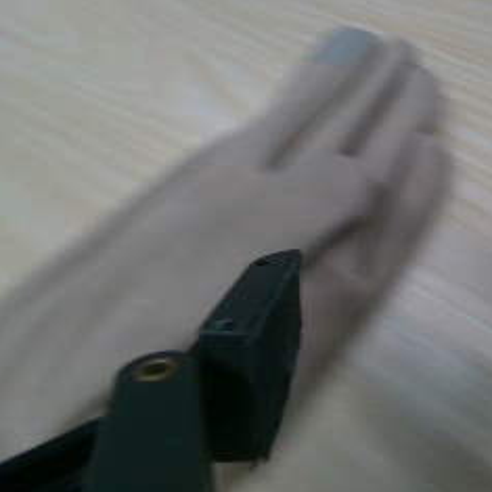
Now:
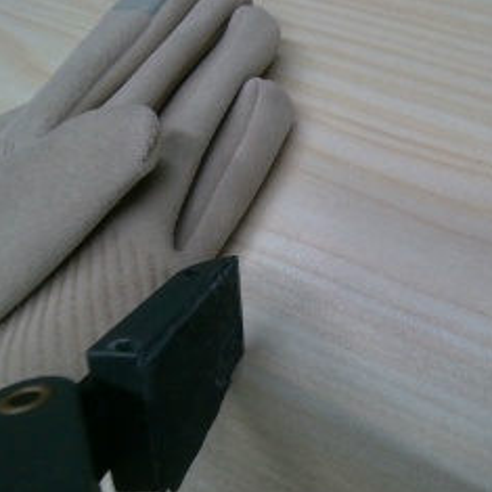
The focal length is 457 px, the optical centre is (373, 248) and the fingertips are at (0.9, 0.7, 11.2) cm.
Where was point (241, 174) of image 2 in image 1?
[410, 217]
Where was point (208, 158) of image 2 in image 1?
[382, 199]
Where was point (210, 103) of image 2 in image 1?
[387, 152]
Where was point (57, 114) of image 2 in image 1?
[272, 150]
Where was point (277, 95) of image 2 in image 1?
[437, 149]
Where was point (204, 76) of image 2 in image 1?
[382, 128]
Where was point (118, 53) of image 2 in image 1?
[316, 101]
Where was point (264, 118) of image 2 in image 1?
[431, 170]
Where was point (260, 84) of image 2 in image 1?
[424, 139]
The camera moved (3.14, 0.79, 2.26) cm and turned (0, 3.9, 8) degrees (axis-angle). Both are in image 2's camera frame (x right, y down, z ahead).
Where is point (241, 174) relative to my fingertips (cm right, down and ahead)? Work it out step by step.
Match in image 1: (410, 217)
Lens distortion: small
Corrected for the turn = (410, 217) rotated by (0, -3.9, -8) degrees = (374, 214)
Parallax in x = 374 - 241 = 133 px
Pixels from centre = 374 - 373 = 1 px
Depth = (focal length * move right - pixels from centre * move ahead) / parallax = (457 * 3.14 - 1 * 2.26) / 133 = (1434.98 - 2.26) / 133 = 1432.72 / 133 = 10.8 cm
Right of the camera = (x - centre x) * depth / focal length = (241 - 373) * 10.8 / 457 = -3.1 cm
Down from the camera = (y - centre y) * depth / focal length = (174 - 248) * 10.8 / 457 = -1.7 cm
Offset = (right, down, depth) - fingertips = (-3.1, -1.7, 10.8) - (0.9, 0.7, 11.2) = (-4.0, -2.4, -0.4) cm
Would closing now pinch that exact spot? no
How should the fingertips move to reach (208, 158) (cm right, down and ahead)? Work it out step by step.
Match in image 1: (382, 199)
Lens distortion: small
Corrected for the turn = (382, 199) rotated by (0, -3.9, -8) degrees = (344, 200)
Parallax in x = 344 - 208 = 136 px
Pixels from centre = 344 - 373 = -29 px
Depth = (focal length * move right - pixels from centre * move ahead) / parallax = (457 * 3.14 - (-29) * 2.26) / 136 = (1434.98 - (-65.54)) / 136 = 1500.52 / 136 = 11.0 cm
Right of the camera = (x - centre x) * depth / focal length = (208 - 373) * 11.0 / 457 = -4.0 cm
Down from the camera = (y - centre y) * depth / focal length = (158 - 248) * 11.0 / 457 = -2.2 cm
Offset = (right, down, depth) - fingertips = (-4.0, -2.2, 11.0) - (0.9, 0.7, 11.2) = (-4.9, -2.9, -0.2) cm
Would closing now pinch that exact spot? no
